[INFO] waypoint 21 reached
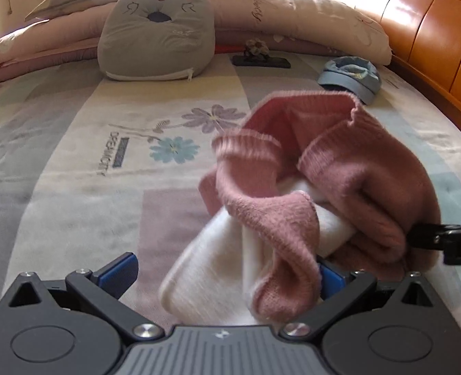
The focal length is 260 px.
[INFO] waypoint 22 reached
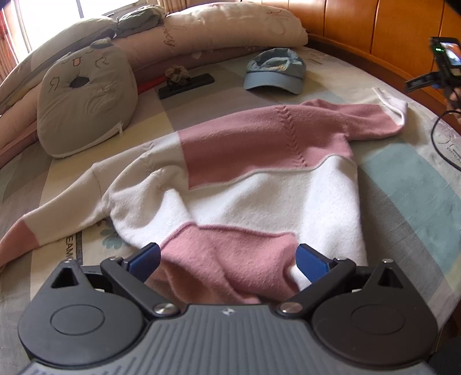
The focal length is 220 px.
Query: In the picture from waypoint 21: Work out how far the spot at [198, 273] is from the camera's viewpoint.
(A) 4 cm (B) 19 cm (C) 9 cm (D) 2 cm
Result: B
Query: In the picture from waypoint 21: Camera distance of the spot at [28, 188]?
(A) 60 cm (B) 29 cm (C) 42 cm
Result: B
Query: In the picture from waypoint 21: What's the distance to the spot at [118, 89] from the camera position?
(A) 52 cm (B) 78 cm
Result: A
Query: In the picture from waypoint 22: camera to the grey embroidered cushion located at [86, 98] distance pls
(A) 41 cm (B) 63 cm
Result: A
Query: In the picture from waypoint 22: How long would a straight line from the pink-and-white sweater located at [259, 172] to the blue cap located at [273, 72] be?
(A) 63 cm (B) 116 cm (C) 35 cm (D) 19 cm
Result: C
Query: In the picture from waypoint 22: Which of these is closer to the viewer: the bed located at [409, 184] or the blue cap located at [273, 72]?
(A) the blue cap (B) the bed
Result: B
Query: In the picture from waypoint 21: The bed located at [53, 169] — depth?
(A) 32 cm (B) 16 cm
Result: A
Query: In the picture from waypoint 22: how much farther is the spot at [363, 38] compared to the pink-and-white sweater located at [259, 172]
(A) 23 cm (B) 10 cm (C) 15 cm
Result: A
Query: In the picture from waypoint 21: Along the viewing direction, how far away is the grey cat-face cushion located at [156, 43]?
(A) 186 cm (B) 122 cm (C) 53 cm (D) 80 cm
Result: C
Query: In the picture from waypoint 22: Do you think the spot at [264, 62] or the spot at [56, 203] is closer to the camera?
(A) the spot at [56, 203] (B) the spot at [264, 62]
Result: A
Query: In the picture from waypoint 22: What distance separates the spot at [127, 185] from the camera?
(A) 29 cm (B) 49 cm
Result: A
